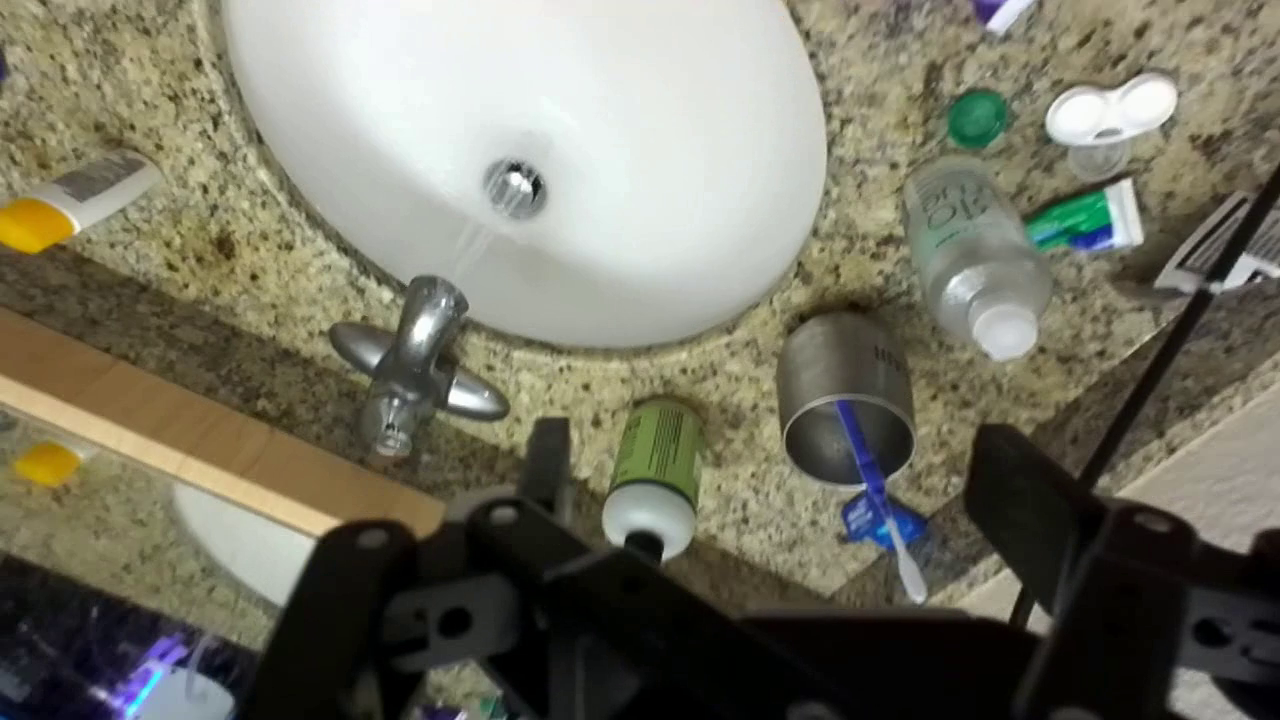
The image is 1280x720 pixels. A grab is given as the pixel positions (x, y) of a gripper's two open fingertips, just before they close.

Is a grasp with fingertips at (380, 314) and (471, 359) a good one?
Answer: Yes

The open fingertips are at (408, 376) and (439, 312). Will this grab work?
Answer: No

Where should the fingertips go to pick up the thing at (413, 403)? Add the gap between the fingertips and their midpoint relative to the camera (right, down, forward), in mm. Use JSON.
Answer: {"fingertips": [[377, 324], [468, 365]], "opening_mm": 71, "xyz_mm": [-159, -13, 540]}

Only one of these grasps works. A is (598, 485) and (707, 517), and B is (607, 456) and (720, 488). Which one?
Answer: A

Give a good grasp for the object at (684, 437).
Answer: [[604, 482], [704, 516]]

